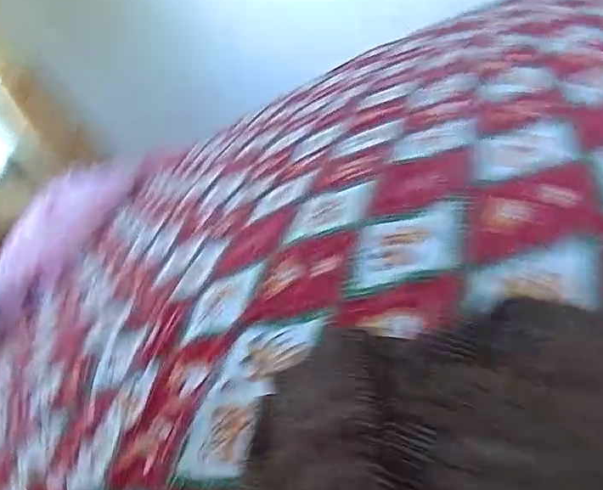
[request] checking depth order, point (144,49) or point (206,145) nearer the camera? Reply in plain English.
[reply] That would be point (206,145).
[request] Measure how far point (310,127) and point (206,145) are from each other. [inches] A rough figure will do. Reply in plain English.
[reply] approx 27 inches
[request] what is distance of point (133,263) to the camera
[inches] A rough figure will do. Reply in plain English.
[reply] Roughly 35 inches.
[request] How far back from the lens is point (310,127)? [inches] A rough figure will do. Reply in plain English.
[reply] Its depth is about 35 inches.
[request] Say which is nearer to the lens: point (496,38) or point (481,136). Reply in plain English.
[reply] point (481,136)
